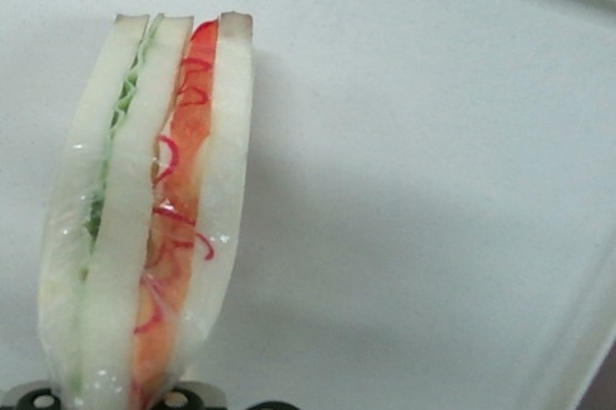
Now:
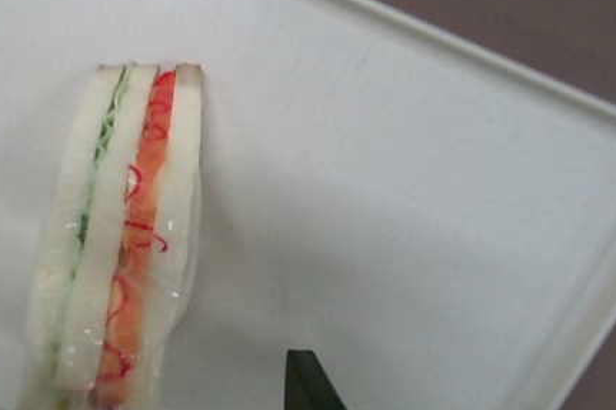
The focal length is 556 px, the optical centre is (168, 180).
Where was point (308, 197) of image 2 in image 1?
[322, 141]
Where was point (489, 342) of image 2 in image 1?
[533, 277]
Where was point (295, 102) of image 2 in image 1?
[299, 38]
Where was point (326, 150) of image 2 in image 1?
[338, 88]
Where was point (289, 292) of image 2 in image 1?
[312, 244]
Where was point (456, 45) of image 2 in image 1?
out of view
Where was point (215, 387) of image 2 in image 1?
[242, 353]
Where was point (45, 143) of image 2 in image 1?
[37, 112]
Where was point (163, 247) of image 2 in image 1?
moved
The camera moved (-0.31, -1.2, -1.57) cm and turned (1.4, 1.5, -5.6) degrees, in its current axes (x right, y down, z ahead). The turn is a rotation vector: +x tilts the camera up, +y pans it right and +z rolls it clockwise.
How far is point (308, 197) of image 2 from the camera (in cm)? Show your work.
Match in image 1: (322, 141)
Lens distortion: small
With the camera's turn undone = (322, 141) rotated by (-1.4, -1.5, 5.6) degrees = (309, 169)
Shift in y = 169 - 197 = -28 px
Pixels from centre = 169 - 180 = -11 px
Depth = (focal length * move down - pixels from centre * move ahead) / shift = (556 * (-1.2) - (-11) * (-1.57)) / (-28) = (-667.2 - 17.27) / (-28) = -684.47 / (-28) = 24.4 cm
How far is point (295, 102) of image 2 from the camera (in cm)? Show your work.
Match in image 1: (299, 38)
Lens distortion: small
With the camera's turn undone = (299, 38) rotated by (-1.4, -1.5, 5.6) degrees = (295, 66)
Shift in y = 66 - 102 = -36 px
Pixels from centre = 66 - 180 = -114 px
Depth = (focal length * move down - pixels from centre * move ahead) / shift = (556 * (-1.2) - (-114) * (-1.57)) / (-36) = (-667.2 - 178.98) / (-36) = -846.18 / (-36) = 23.5 cm
